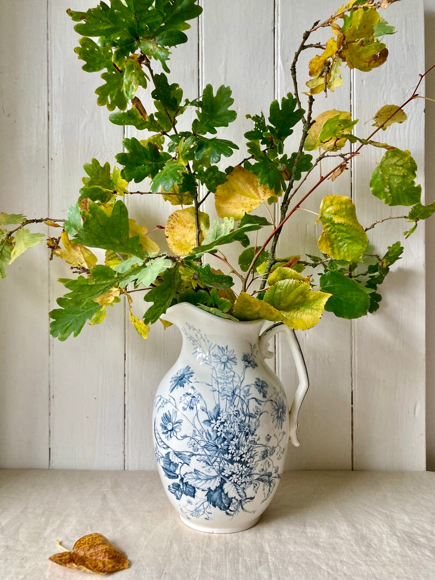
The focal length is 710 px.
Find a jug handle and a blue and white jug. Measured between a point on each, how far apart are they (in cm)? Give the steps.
Jug handle: pixel (298, 367), depth ≈ 90.0 cm
Blue and white jug: pixel (224, 421), depth ≈ 83.7 cm
Offset in the image plane ≈ 11.0 cm
Depth offset = 90.0 − 83.7 = 6.3 cm
Distance = √(offset in the image plane² + depth offset²) = √(11.0² + 6.3²) = 12.7 cm
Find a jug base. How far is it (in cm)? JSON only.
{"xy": [220, 529], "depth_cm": 87.4}
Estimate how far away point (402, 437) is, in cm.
106.0
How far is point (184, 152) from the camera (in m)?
0.814
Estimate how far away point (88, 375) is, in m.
1.060
